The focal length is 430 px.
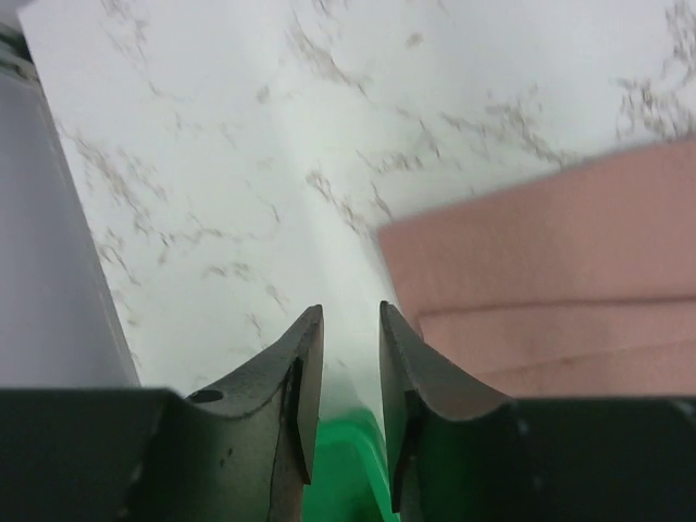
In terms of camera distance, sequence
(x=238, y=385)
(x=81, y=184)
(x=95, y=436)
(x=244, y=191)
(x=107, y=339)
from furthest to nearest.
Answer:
1. (x=107, y=339)
2. (x=81, y=184)
3. (x=244, y=191)
4. (x=238, y=385)
5. (x=95, y=436)

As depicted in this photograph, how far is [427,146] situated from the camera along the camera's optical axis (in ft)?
0.916

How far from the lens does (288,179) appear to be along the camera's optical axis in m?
0.303

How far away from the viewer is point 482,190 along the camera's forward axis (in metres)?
0.272

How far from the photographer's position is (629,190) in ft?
0.827

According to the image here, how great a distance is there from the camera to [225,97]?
0.312 m

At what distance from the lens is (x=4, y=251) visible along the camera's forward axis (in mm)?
329

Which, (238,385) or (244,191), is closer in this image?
(238,385)

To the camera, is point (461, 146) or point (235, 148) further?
point (235, 148)

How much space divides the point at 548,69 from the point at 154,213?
29.5 cm

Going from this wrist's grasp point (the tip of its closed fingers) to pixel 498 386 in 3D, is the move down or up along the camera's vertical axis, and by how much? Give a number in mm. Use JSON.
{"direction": "down", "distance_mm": 62}

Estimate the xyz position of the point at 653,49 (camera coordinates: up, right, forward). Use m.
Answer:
(0.125, 0.175, 0.247)

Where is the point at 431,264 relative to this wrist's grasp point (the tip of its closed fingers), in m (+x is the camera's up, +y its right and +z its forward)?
(0.017, 0.052, 0.132)

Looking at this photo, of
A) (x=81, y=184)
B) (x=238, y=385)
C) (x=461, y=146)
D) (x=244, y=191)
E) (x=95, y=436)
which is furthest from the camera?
(x=81, y=184)

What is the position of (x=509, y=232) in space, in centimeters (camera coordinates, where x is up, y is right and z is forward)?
(1.9, 9.8, 26.9)

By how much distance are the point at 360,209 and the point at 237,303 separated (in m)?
0.115

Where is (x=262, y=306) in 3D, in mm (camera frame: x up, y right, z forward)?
(-32, -67, 311)

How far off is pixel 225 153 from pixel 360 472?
0.248 meters

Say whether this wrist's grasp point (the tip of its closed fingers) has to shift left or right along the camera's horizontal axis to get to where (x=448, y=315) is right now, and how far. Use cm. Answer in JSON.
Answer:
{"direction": "right", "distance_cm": 6.4}

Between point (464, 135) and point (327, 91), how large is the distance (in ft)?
0.323

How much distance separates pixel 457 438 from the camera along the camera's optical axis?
4.5 centimetres

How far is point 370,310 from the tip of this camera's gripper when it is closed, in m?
0.145

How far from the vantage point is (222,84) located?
312 millimetres

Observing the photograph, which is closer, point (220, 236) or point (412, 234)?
point (412, 234)

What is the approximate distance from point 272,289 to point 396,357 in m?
0.221

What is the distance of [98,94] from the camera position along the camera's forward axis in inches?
13.28

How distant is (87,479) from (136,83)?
369 millimetres
